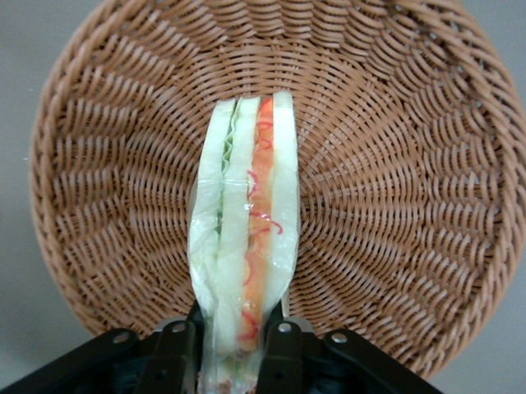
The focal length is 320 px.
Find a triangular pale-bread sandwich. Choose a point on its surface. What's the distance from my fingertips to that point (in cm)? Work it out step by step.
Where the fingertips would meet: pixel (241, 303), depth: about 16.3 cm
Triangular pale-bread sandwich: pixel (244, 238), depth: about 14.0 cm
Ahead = object depth - fingertip depth = 14.0 - 16.3 = -2.3 cm
Right of the fingertips: about 0.3 cm
Down from the fingertips: about -3.6 cm
Total distance = sqrt(ahead^2 + right^2 + down^2) = sqrt((-2.3)^2 + 0.3^2 + (-3.6)^2) = 4.3 cm
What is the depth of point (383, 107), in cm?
20.8
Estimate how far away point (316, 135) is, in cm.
21.5
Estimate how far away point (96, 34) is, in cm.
16.8
